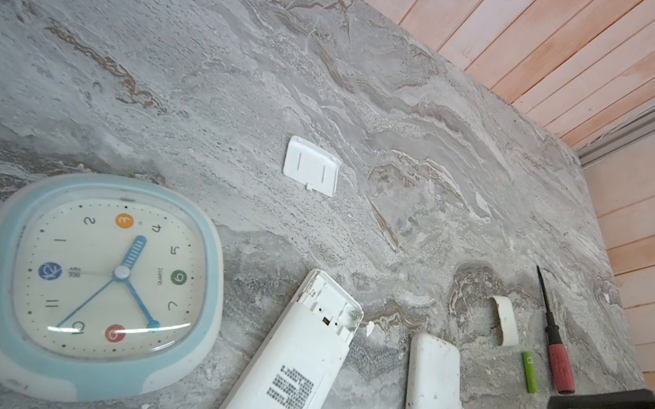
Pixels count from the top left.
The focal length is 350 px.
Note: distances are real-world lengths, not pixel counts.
point x=616, y=56 / point x=59, y=187 distance: 29.6 inches.
point x=388, y=128 depth value: 15.5 inches.
farther item, point x=616, y=56 vs point x=282, y=96: Point x=616, y=56.
